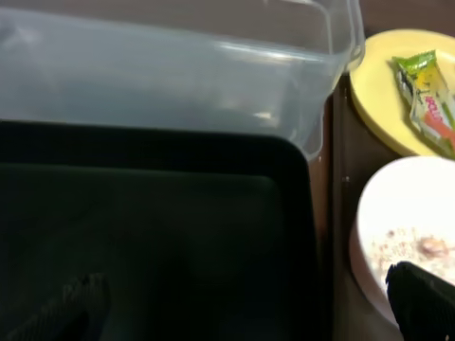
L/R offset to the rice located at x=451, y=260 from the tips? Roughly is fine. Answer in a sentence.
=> The side-to-side move that centers the gripper on the rice located at x=451, y=260 is 15cm to the right.
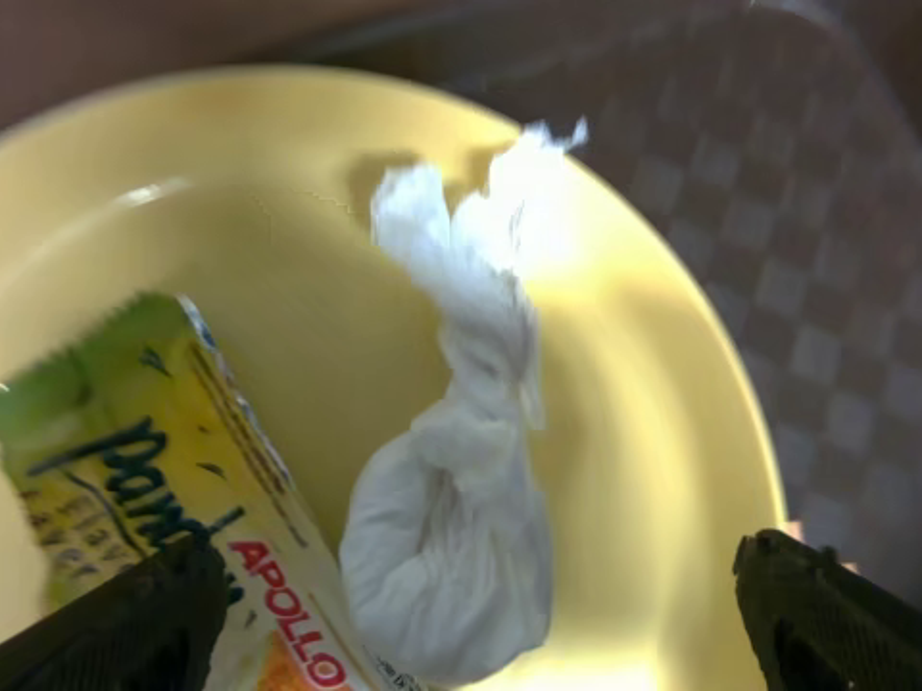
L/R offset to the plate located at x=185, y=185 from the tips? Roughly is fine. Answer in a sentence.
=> The side-to-side move that centers the gripper on the plate located at x=185, y=185 is 6cm to the left.
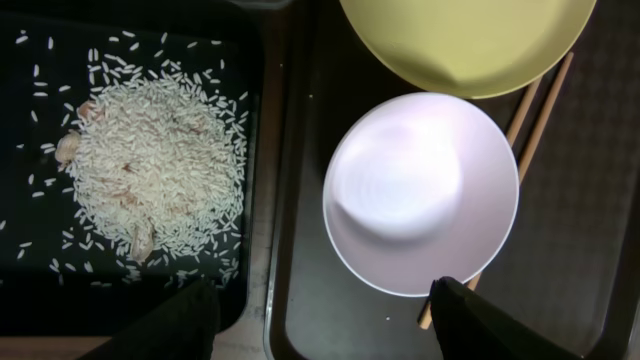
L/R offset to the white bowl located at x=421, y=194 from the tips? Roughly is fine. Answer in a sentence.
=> The side-to-side move that centers the gripper on the white bowl located at x=421, y=194 is 7cm to the right.
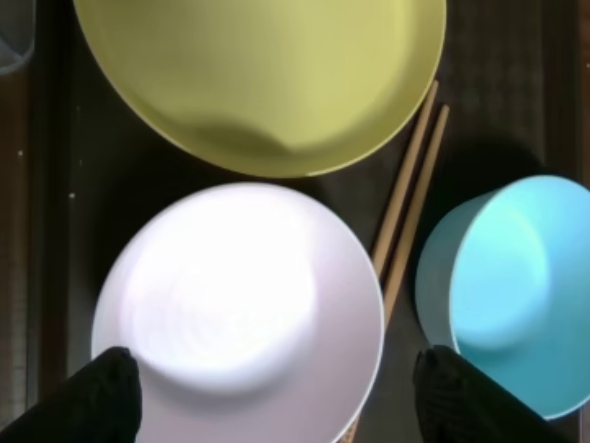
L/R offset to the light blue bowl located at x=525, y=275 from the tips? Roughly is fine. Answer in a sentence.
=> The side-to-side move that centers the gripper on the light blue bowl located at x=525, y=275 is 15cm to the right.
